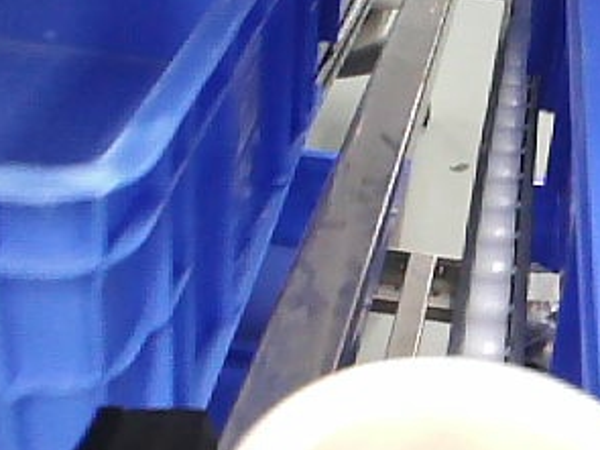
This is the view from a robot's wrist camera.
**Do you think the point at x=293, y=330 or the point at x=116, y=72 is closer to the camera?**
The point at x=293, y=330

**Do you think the point at x=344, y=155 or the point at x=594, y=108 is closer to the camera?**
The point at x=594, y=108

**Do you think the point at x=125, y=261 or the point at x=161, y=11 is closer to the camera?**
The point at x=125, y=261

**Give me the range from the camera to the point at x=118, y=286.**
30.9 cm

**How far would I have to move to get from the point at x=116, y=72 to the point at x=293, y=330 in a straight line?**
26.9 cm

